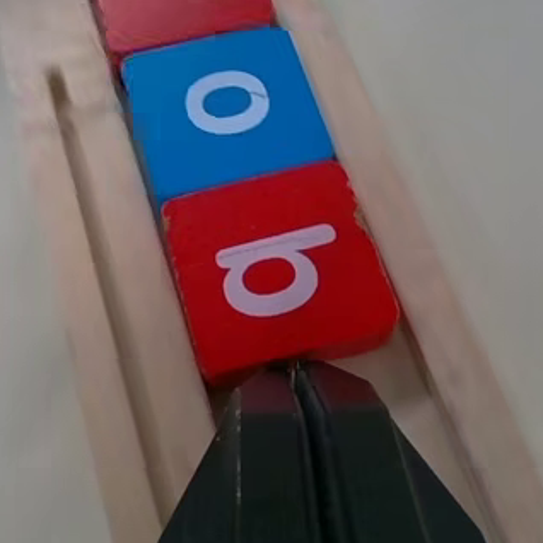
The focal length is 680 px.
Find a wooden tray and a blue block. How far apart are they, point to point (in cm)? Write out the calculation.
Wooden tray: at (142, 391), depth ≈ 10.3 cm
Blue block: at (253, 125), depth ≈ 11.4 cm
Difference across the image ≈ 4.7 cm
Depth difference = 11.4 - 10.3 = 1.1 cm
Distance = sqrt(difference across the image^2 + depth difference^2) = sqrt(4.7^2 + 1.1^2) = 4.8 cm
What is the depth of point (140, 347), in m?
0.105
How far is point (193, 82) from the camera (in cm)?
11.9
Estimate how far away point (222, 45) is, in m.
0.124
